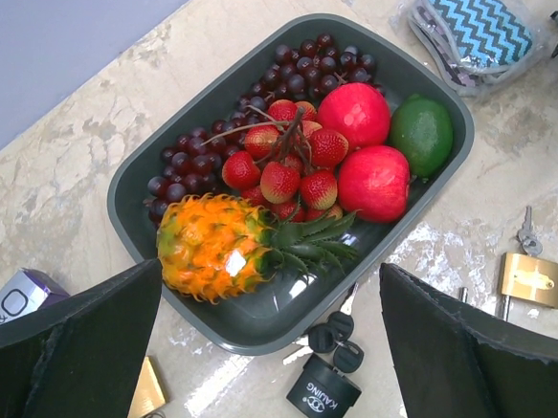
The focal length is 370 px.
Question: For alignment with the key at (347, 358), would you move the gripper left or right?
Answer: right

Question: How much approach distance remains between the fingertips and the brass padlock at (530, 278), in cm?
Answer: about 11.3cm

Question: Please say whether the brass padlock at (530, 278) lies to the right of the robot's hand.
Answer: yes

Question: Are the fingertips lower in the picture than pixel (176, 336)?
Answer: no

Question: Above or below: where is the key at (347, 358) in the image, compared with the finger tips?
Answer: below

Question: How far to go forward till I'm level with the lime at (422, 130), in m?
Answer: about 0.231m

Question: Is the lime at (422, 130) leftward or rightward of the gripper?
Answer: right

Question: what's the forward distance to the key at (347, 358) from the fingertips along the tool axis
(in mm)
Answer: about 51mm

